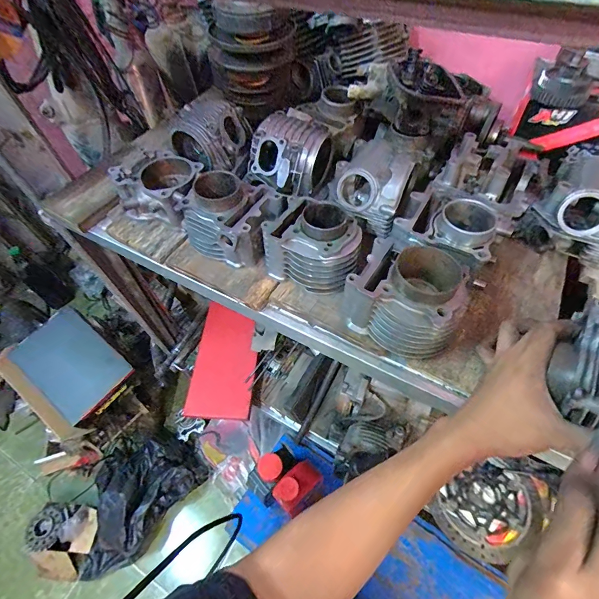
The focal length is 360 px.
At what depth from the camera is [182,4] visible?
77.9 centimetres

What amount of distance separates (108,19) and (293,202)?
61.0cm

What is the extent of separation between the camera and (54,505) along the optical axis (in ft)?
3.978

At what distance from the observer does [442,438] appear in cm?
36.0

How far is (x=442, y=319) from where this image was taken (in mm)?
378

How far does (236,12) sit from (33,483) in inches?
66.01

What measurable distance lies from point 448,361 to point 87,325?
1253 millimetres

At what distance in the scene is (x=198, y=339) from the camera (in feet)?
3.565

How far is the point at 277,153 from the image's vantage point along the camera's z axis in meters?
0.521

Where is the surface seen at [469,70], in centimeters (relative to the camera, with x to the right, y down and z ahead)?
(32.9, -44.4, 69.7)

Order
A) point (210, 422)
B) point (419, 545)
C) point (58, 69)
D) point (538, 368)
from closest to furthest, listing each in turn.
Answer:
point (538, 368) → point (58, 69) → point (419, 545) → point (210, 422)

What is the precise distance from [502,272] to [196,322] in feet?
2.904

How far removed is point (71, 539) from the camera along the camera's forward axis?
3.760 ft

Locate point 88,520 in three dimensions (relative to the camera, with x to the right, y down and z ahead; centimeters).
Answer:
(-68.6, 71.6, 116.5)

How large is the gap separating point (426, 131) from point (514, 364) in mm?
361

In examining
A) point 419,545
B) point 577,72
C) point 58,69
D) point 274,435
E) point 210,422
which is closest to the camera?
point 577,72

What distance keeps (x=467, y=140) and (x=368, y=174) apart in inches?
6.89

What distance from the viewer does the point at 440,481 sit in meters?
0.354

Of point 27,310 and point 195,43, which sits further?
point 27,310

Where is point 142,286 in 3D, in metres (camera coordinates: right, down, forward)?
(-0.384, -0.031, 0.881)

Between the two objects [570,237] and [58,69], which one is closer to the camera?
[570,237]

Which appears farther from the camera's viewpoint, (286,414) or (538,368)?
(286,414)

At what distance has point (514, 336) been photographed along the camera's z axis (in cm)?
38.6
